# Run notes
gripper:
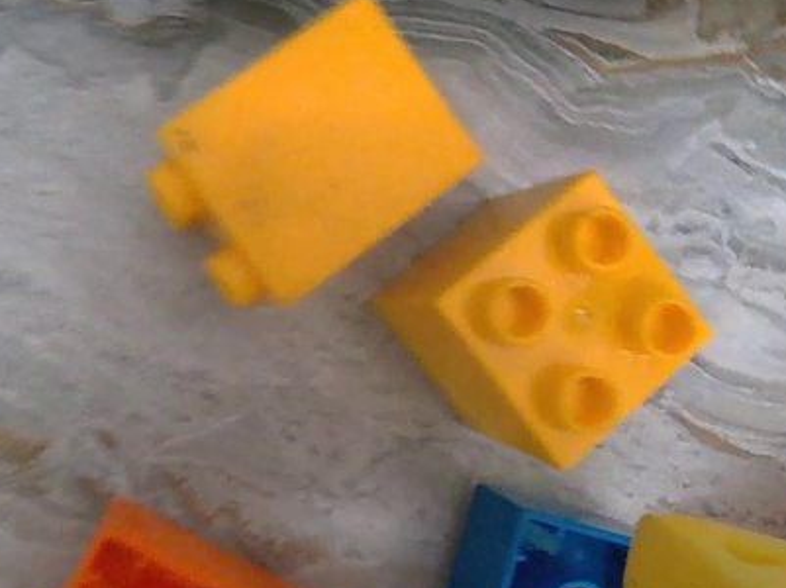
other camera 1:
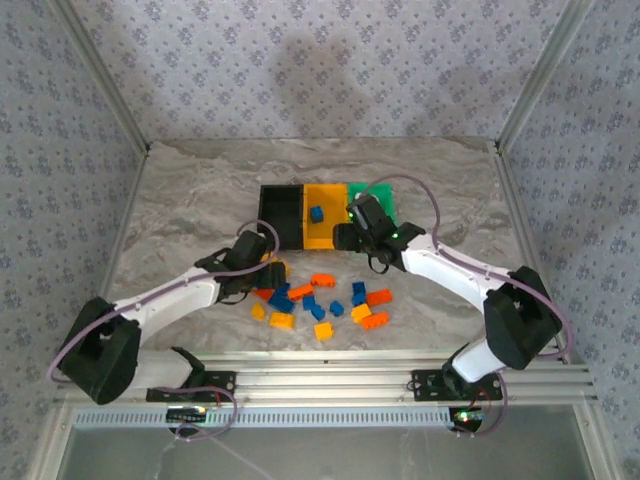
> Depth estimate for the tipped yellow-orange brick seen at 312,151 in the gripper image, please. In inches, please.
4.4
